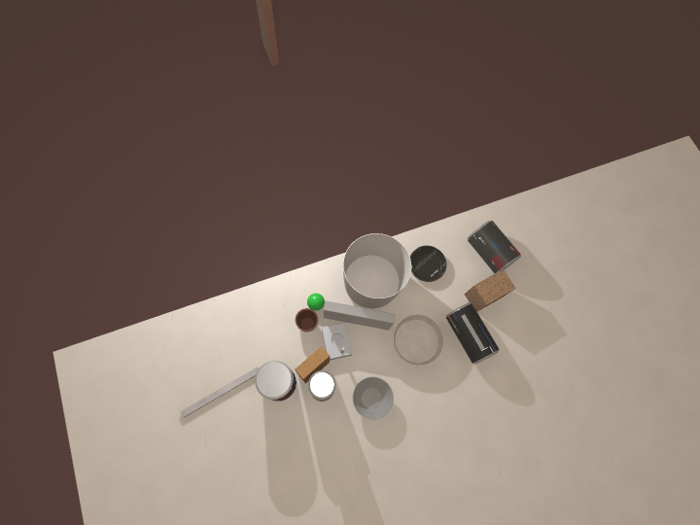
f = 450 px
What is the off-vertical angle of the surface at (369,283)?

~90°

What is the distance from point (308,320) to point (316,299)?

~5.6 centimeters

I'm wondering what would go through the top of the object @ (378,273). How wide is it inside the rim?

~14.2 centimeters

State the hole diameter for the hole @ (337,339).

~2.7 centimeters

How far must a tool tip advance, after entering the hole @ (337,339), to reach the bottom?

~0.7 centimeters

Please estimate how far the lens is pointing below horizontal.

~71°

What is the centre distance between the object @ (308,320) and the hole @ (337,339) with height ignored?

~7.7 centimeters

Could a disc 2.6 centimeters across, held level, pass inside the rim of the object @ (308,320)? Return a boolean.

true

